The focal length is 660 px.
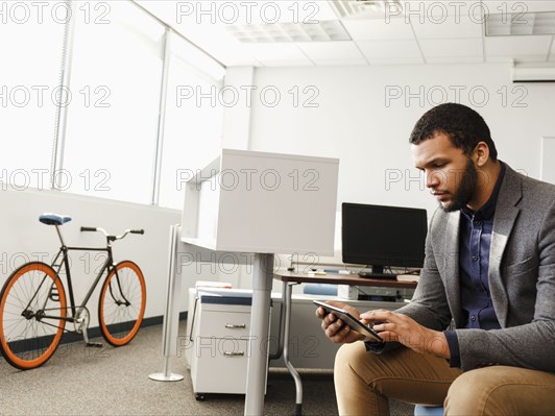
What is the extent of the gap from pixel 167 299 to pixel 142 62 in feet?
8.25

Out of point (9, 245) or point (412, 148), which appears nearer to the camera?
point (412, 148)

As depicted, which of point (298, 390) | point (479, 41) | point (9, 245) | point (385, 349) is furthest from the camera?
point (479, 41)

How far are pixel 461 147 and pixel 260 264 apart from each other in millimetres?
941

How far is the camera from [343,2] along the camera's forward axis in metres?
4.89

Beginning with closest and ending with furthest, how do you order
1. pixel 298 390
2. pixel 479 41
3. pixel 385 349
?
pixel 385 349 → pixel 298 390 → pixel 479 41

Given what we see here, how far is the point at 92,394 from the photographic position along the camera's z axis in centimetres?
312

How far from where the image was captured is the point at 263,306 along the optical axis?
7.27ft

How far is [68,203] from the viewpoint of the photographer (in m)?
4.31

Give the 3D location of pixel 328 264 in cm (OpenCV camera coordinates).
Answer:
(28, 31, 360)

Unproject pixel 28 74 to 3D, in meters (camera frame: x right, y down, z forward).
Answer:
(-1.53, -0.82, 4.06)

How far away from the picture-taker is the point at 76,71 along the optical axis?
177 inches

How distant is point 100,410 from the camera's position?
113 inches

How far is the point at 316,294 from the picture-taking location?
4.15 metres

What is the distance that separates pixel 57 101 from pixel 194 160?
218 centimetres

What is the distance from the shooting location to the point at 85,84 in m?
4.61

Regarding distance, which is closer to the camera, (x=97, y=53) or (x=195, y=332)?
(x=195, y=332)

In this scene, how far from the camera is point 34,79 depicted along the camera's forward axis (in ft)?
13.5

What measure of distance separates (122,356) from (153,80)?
242cm

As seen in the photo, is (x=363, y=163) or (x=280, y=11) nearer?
(x=280, y=11)

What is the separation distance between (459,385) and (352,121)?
5448 millimetres

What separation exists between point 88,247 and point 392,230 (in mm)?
2265

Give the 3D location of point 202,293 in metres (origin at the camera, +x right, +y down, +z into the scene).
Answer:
(-0.37, 0.42, 3.26)
